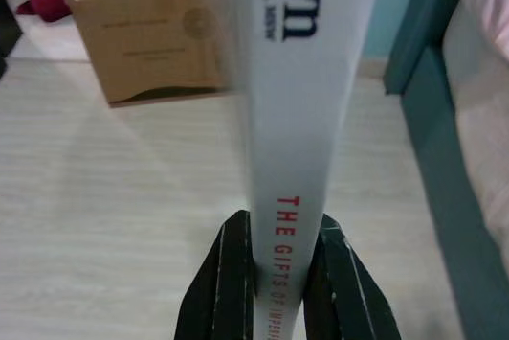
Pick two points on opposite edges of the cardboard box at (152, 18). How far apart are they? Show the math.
Physical size ≈ 30.5 cm
Endpoints: (78, 29), (210, 10)
Size in pixels = √((210 - 78)² + (29 - 10)²) = 133 px
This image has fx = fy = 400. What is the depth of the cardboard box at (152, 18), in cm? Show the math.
Depth = focal length · physical size / size in pixels = 400 · 30.5 / 133 = 91.7 cm
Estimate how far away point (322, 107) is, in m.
0.06
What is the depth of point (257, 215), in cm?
6.8
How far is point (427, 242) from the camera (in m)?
0.89
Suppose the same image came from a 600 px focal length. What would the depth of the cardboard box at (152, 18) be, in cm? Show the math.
Depth = focal length · physical size / size in pixels = 600 · 30.5 / 133 = 137.6 cm
